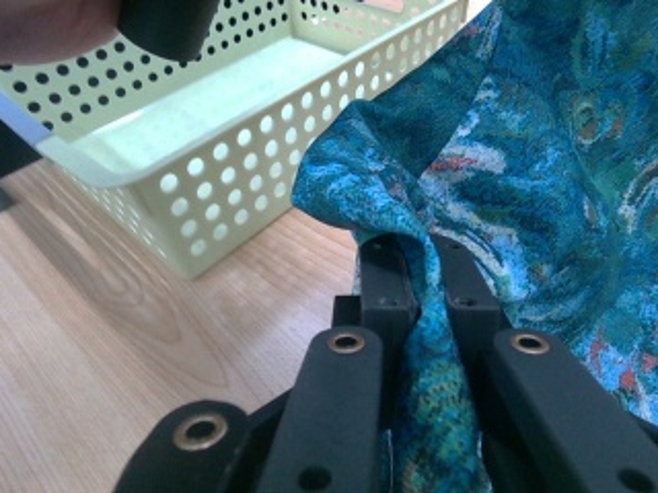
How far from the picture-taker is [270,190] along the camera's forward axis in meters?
0.269

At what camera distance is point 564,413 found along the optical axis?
2.09 inches

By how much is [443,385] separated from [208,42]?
0.413m

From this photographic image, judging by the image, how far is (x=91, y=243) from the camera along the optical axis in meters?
0.294

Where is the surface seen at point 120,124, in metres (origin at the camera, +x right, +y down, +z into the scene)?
(-0.168, -0.100, 0.379)

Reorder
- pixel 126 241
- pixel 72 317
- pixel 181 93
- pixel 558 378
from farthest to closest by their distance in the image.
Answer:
pixel 181 93 > pixel 126 241 > pixel 72 317 > pixel 558 378

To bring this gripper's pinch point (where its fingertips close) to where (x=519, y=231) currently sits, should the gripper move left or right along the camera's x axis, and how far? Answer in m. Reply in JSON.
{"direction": "right", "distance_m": 0.044}

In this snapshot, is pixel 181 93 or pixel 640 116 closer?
pixel 640 116

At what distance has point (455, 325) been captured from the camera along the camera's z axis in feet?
0.257

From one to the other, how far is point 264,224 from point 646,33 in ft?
0.698

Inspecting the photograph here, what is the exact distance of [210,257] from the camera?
10.33 inches

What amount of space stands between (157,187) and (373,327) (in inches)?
6.33

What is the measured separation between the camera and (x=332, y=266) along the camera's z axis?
0.261 m

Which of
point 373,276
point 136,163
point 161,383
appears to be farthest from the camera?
point 136,163

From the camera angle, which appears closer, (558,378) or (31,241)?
(558,378)

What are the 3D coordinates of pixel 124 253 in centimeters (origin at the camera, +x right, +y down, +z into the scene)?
(-12.4, 0.4, 28.4)

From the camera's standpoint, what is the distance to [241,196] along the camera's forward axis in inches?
10.03

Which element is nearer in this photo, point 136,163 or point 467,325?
point 467,325

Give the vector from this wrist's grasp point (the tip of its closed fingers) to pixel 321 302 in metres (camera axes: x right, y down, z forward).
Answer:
(-0.023, 0.024, 0.133)

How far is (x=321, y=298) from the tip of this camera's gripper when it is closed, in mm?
139

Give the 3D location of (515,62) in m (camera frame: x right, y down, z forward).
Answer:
(0.061, -0.061, 0.141)

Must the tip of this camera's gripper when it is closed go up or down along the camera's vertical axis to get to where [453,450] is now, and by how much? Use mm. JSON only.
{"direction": "down", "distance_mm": 26}

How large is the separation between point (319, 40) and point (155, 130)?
18.8 centimetres

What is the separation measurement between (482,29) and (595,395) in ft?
0.397

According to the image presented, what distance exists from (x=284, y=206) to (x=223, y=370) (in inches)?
4.29

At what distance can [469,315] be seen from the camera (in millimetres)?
77

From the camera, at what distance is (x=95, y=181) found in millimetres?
197
